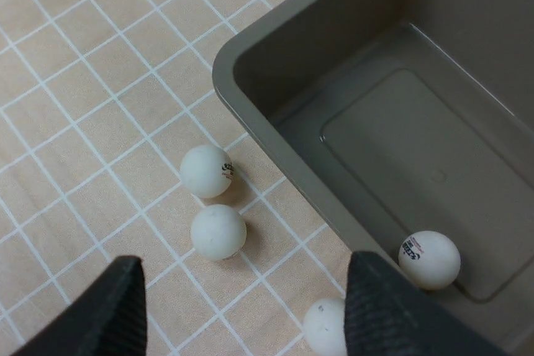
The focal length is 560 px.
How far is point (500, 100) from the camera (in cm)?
45.7
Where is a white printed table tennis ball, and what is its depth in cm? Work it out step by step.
Location: (429, 260)
Edges: (410, 235), (450, 283)
Size in the image = √((450 - 410)² + (283 - 235)²) = 62 px
True size ≈ 4.2 cm
Distance from the camera = focal length · true size / size in the image = 560 · 4.2 / 62 = 37.9 cm
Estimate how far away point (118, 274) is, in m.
0.105
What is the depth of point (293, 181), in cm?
34.5
